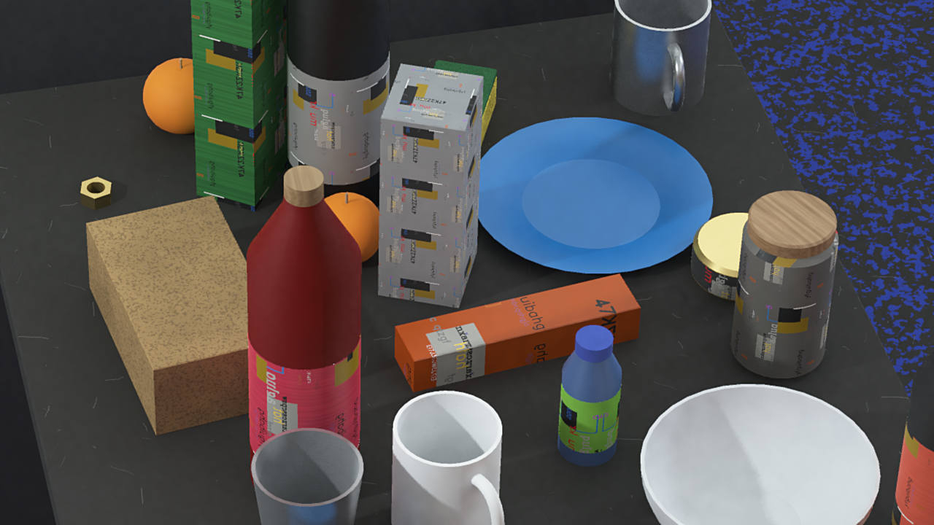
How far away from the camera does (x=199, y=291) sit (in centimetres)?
291.0

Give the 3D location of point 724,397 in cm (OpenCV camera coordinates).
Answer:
(20.8, 10.9, 285.3)

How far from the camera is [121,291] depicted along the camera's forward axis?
2908mm

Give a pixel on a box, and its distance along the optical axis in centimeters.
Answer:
(512, 332), 293.9 centimeters

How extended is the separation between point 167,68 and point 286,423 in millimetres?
503

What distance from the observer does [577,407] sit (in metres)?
2.834

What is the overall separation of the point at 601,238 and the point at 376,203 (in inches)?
7.92

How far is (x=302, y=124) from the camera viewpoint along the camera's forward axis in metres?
3.040

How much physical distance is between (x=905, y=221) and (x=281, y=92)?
4.743 ft

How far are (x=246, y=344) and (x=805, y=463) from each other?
0.462 meters

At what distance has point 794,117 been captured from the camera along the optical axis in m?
4.489

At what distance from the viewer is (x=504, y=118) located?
320.9cm

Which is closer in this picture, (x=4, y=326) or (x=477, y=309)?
(x=477, y=309)

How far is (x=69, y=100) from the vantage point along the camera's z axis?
321.1cm

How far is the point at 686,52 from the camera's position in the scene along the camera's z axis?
3.176 m

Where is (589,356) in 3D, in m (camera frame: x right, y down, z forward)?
(0.097, 0.074, 2.806)

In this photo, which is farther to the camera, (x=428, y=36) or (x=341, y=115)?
(x=428, y=36)

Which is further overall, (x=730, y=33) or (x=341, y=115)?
(x=730, y=33)
